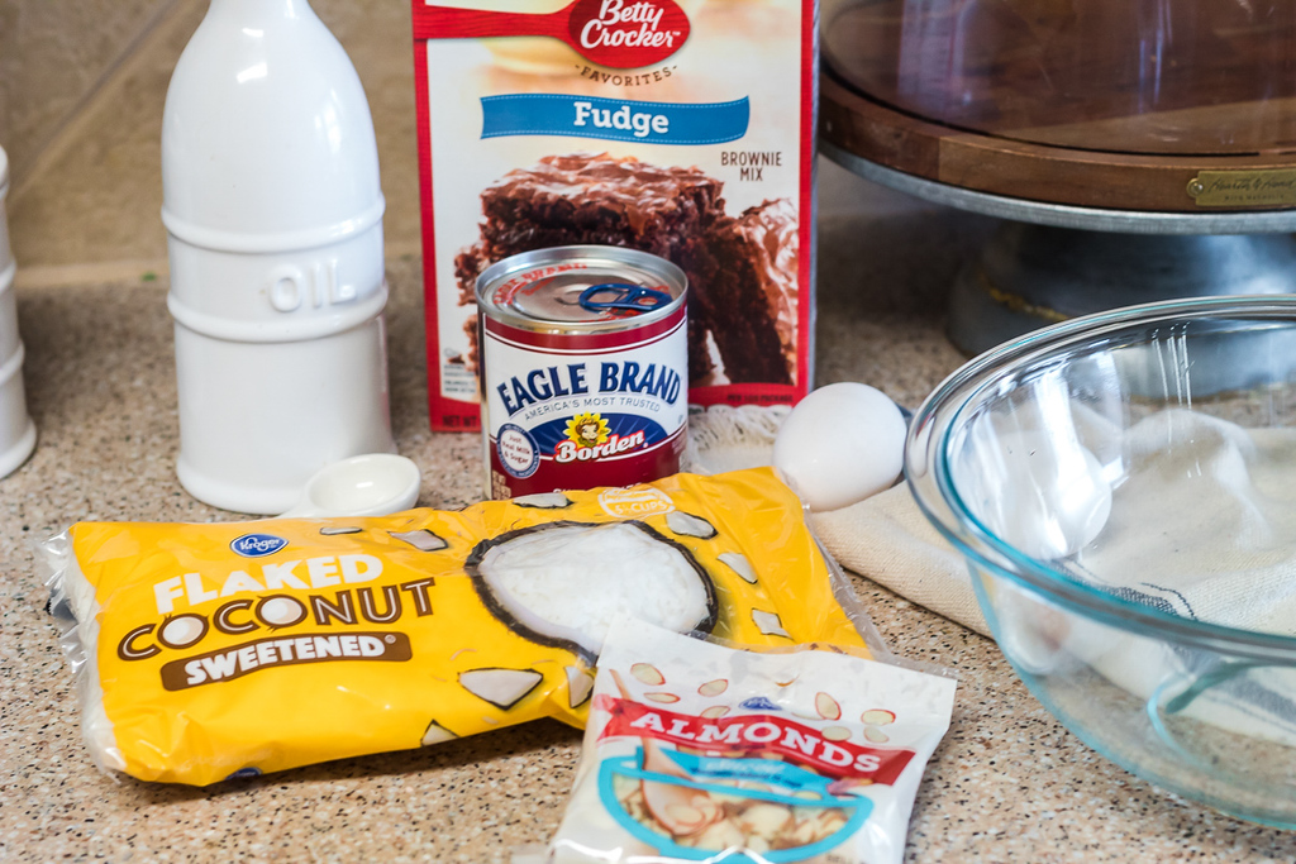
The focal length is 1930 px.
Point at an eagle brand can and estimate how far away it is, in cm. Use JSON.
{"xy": [581, 368], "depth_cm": 65.8}
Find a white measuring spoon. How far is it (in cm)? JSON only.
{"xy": [360, 487], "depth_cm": 71.5}
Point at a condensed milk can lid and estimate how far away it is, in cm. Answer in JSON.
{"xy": [581, 290], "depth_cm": 68.6}
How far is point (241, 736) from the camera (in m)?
0.577
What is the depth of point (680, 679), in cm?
59.5
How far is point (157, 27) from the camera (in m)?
0.866
